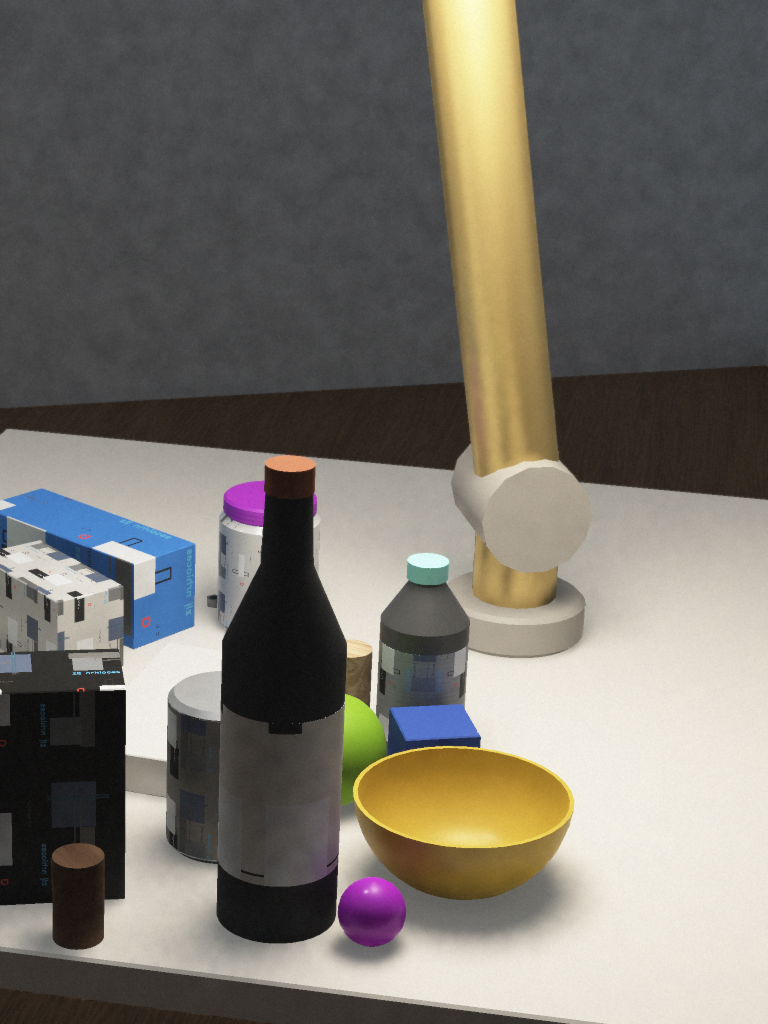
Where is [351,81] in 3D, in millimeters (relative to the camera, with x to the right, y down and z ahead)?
(-75, -989, 5073)

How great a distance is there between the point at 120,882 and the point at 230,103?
3779mm

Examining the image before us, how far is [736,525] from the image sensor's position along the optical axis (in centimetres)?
212.8

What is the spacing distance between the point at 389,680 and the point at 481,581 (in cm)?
24.6

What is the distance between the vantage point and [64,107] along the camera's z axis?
487.7cm

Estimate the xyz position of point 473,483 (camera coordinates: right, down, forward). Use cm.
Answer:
(7.3, -2.3, 179.5)

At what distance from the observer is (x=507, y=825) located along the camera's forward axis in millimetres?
1489

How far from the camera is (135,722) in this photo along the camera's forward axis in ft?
5.213

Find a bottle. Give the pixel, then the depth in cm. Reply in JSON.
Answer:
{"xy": [281, 731], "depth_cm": 131.8}

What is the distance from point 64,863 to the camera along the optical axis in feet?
4.384

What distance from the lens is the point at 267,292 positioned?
5178mm

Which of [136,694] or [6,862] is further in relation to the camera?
[136,694]

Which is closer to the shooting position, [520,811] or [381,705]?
[520,811]

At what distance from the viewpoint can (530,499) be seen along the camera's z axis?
176.2 centimetres

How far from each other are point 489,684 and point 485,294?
308 millimetres

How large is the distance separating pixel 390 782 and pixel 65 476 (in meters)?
0.792

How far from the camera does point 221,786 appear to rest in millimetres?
1358

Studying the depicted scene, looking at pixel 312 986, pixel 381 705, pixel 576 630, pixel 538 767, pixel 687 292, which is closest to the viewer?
pixel 312 986

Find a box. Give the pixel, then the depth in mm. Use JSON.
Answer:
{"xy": [113, 555], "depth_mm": 1775}
